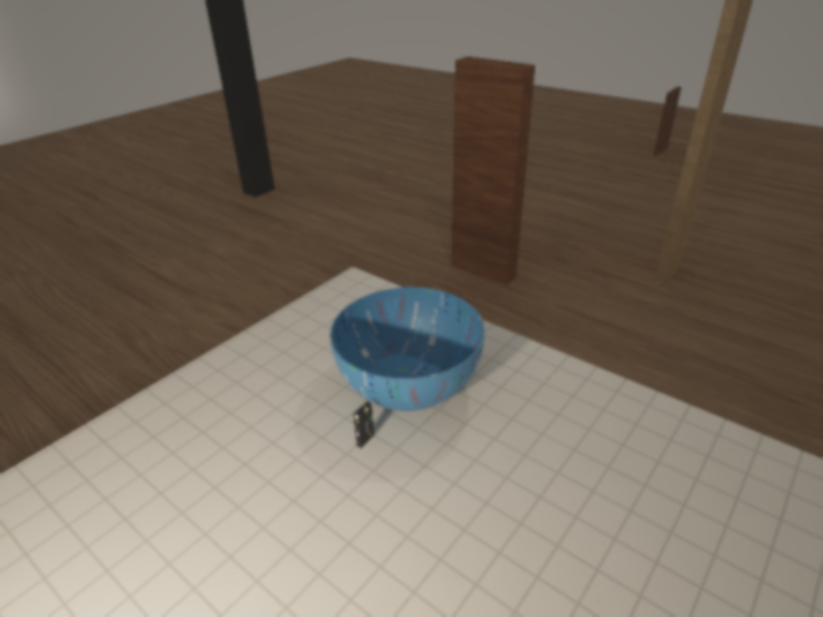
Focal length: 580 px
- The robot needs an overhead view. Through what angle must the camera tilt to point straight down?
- 56 degrees
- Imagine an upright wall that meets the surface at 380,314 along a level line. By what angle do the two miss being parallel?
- 15 degrees
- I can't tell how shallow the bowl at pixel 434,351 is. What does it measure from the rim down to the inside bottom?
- 0.088 m
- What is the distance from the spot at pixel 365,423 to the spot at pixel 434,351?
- 0.188 m
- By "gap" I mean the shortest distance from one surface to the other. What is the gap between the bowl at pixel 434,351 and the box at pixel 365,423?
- 0.009 m
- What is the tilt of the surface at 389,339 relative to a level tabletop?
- 52 degrees
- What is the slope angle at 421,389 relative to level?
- 82 degrees
